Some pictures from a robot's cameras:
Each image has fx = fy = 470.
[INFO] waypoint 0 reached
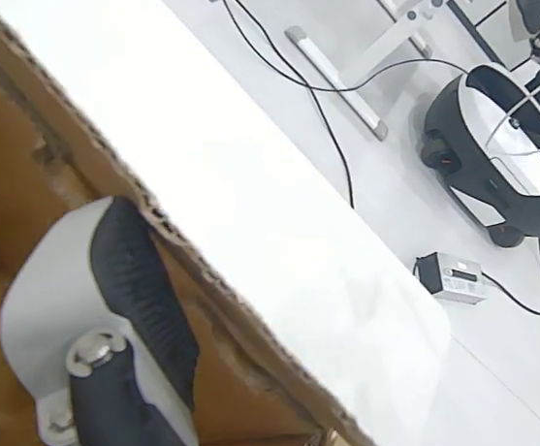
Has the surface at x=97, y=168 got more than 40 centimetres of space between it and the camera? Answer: no
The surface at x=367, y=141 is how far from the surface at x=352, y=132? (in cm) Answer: about 7 centimetres
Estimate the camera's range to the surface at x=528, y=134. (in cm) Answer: about 173 centimetres
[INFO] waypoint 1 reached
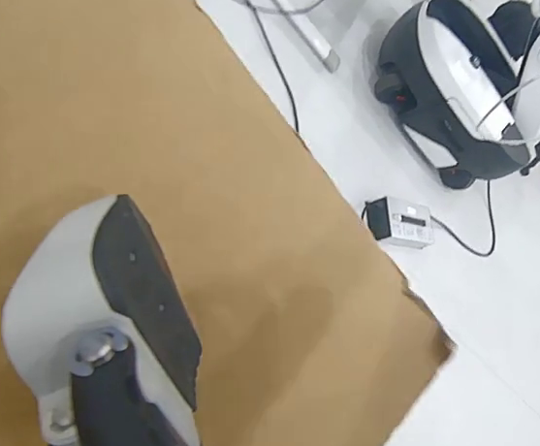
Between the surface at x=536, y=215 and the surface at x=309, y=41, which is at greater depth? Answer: the surface at x=536, y=215
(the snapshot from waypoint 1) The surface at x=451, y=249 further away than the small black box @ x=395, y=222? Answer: yes
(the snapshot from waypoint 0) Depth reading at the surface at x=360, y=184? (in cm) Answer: about 151 centimetres
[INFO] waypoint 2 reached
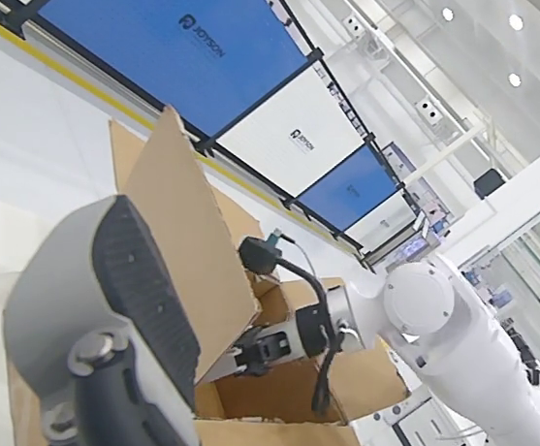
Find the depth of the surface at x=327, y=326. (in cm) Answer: about 49 centimetres
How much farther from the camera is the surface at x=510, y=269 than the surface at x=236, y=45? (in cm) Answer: about 577 centimetres
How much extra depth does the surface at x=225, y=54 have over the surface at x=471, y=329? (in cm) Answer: about 263 centimetres
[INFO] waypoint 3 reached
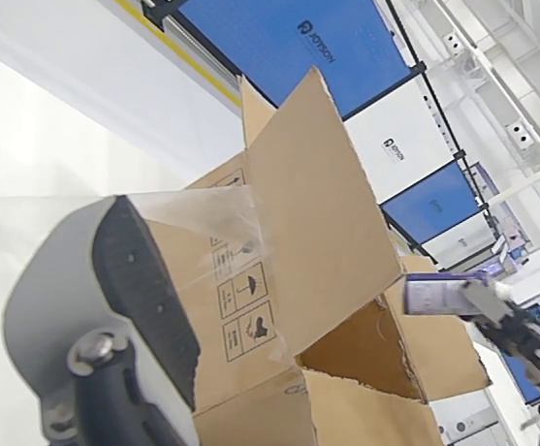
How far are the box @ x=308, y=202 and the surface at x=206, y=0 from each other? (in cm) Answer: about 254 centimetres
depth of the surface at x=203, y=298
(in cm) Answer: about 43 centimetres
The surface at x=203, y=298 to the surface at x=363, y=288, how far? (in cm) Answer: about 17 centimetres
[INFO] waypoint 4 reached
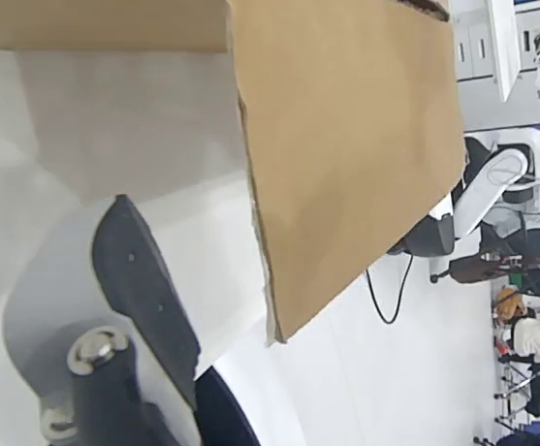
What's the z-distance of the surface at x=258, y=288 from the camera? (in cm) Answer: about 41 centimetres
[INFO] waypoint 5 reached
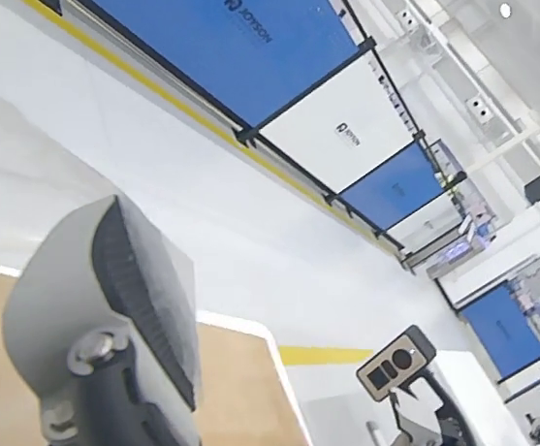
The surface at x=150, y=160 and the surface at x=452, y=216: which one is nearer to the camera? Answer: the surface at x=150, y=160
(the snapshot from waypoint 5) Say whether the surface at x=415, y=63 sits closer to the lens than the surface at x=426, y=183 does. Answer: no
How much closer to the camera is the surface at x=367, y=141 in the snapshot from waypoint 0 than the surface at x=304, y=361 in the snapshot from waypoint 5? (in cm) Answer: 79 centimetres
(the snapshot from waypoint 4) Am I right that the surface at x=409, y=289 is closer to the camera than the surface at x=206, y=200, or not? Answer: no
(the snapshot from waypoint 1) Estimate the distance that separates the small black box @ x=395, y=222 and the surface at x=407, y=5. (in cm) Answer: about 116 centimetres
